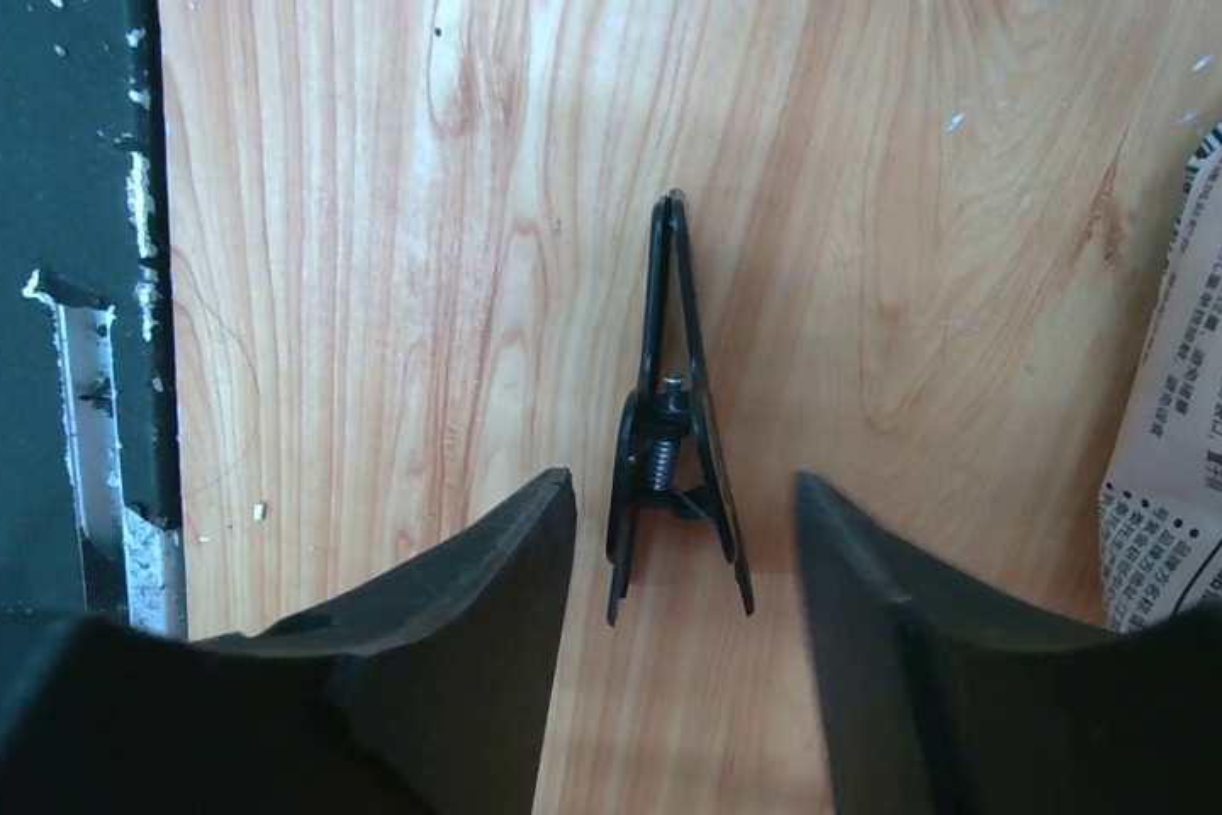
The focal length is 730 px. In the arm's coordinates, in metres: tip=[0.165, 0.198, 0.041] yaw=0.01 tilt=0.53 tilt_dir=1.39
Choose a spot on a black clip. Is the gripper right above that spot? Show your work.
Black clip: at (666, 415)
Where the gripper would land: (654, 465)
Error right in the image ≈ 0.003 m
Error up in the image ≈ 0.011 m
Image right, in the arm's axes = (cos(yaw), sin(yaw)) = (cos(0.01), sin(0.01)) = (1.000, 0.010)
Image up, in the arm's axes = (-sin(yaw), cos(yaw)) = (-0.010, 1.000)
Move = error right × image right + error up × image up = 0.003 × (1.000, 0.010) + 0.011 × (-0.010, 1.000) = (0.003, 0.011) m
Target = tip + move = (0.165, 0.198) + (0.003, 0.011) = (0.168, 0.209) m
Length of the move = √(0.003² + 0.011²) = 0.011 m
Lined up (within 0.02 m)? 0.011 < 0.02, so yes
